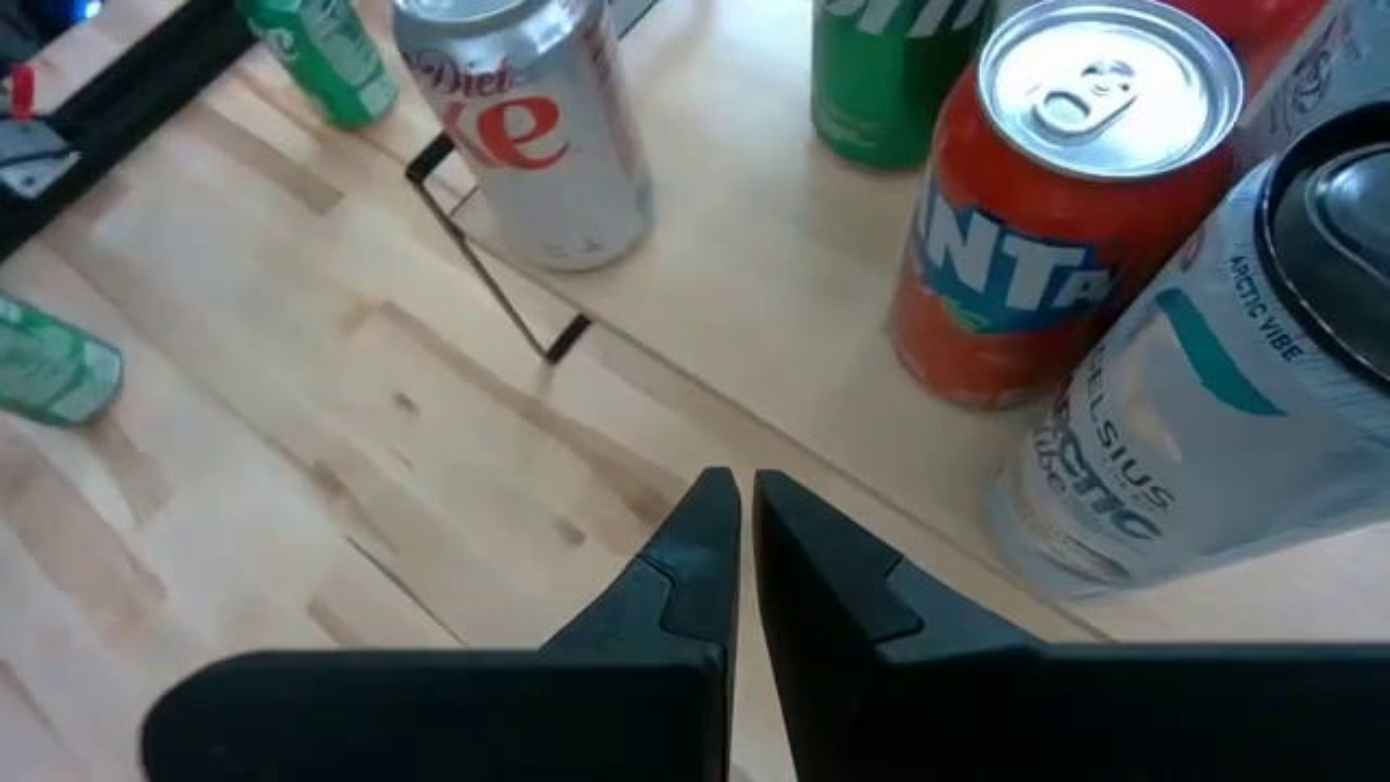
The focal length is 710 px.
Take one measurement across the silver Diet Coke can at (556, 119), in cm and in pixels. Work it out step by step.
Physical span ≈ 5.7 cm
Endpoints: (456, 143), (625, 103)
Span in pixels = √((625 − 456)² + (143 − 103)²) = 174 px
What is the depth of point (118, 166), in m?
0.577
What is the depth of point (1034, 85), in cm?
15.8
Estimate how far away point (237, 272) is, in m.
0.515
